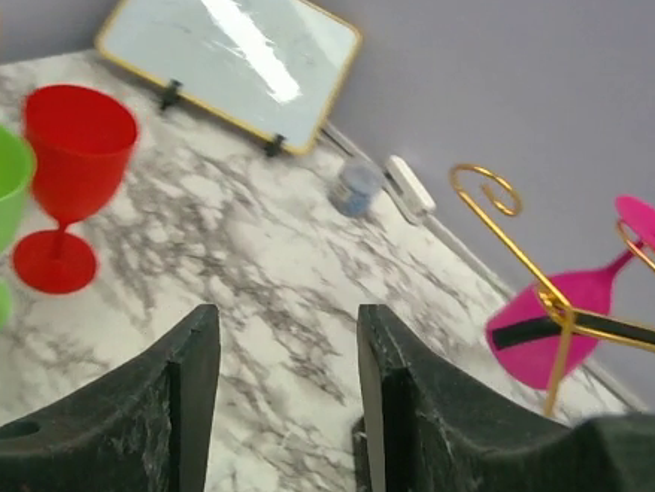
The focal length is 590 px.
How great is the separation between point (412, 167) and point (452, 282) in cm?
18.7

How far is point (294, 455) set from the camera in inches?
20.20

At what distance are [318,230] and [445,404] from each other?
2.108ft

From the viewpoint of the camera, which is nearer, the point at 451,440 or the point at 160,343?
the point at 451,440

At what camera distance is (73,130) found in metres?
0.46

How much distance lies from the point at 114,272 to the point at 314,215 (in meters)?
0.27

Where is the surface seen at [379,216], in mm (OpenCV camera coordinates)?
(70, -39, 796)

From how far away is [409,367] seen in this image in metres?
0.10

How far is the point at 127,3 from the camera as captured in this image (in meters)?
0.74

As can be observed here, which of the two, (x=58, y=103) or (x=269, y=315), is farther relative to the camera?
(x=269, y=315)

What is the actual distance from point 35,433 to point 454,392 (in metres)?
0.06

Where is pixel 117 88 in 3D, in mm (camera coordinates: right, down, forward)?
(-265, -198, 731)

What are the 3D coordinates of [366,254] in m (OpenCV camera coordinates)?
(0.048, 0.010, 0.733)

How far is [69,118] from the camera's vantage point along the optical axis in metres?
0.46

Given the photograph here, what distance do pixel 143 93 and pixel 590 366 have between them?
0.69m

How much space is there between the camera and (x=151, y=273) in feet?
1.88

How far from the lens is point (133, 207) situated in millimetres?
617

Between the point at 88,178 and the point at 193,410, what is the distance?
1.178 ft

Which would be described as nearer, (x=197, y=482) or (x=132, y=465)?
(x=132, y=465)

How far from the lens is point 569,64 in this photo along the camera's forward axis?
2.244 feet

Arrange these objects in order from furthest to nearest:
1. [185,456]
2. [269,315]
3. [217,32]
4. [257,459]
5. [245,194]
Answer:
[217,32], [245,194], [269,315], [257,459], [185,456]

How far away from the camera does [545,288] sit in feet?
1.11

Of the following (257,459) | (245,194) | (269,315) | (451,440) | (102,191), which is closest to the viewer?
(451,440)
